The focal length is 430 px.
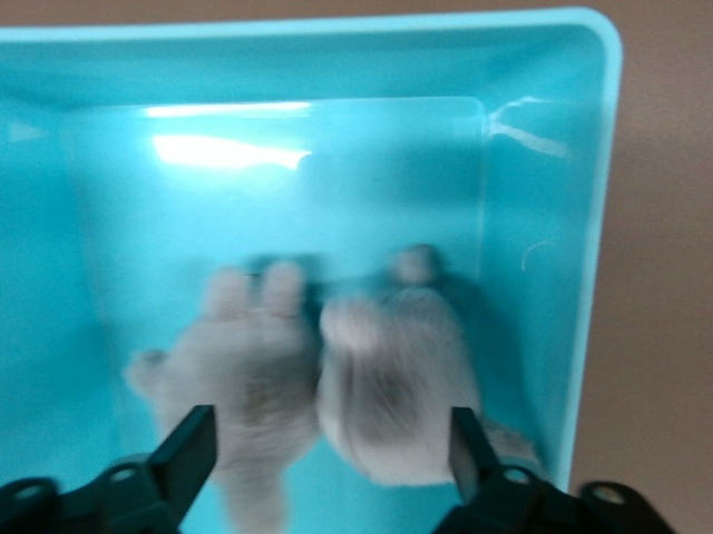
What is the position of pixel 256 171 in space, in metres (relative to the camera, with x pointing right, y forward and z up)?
(-0.055, 0.229, 0.053)

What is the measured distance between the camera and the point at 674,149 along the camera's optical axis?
22.5cm

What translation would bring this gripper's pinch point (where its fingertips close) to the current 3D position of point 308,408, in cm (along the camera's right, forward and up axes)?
(-1.4, 3.8, -0.2)

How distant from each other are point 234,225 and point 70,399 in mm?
127

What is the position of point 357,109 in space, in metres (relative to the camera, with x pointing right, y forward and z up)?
(-0.002, 0.221, 0.083)

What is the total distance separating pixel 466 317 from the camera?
249 millimetres

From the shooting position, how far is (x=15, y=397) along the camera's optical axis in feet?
0.64

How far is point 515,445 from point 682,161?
17.6 centimetres

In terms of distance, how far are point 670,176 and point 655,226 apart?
0.089ft

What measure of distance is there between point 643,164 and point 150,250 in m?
0.27

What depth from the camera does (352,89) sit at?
201 millimetres

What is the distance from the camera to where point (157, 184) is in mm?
230

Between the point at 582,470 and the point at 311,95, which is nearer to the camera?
the point at 311,95

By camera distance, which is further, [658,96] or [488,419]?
[658,96]

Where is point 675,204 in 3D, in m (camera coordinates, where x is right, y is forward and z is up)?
(0.172, 0.233, 0.037)

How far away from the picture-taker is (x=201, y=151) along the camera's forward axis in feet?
0.74

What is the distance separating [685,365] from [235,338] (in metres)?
0.26

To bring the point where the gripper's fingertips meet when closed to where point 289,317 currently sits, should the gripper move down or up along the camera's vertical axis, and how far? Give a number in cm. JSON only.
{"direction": "up", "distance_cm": 4.0}

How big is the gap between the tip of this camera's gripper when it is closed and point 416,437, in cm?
3.5

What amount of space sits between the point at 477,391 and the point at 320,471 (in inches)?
5.37

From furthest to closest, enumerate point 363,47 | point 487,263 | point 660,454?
point 660,454 → point 487,263 → point 363,47

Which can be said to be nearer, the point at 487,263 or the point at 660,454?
the point at 487,263

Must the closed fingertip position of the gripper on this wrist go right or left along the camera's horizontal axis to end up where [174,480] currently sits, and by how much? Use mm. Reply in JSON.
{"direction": "left", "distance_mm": 41}

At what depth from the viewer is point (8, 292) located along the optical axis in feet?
0.63

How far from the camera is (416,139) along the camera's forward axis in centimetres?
22.4

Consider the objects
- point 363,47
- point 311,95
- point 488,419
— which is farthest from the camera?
point 311,95

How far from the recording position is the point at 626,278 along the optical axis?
0.799 feet
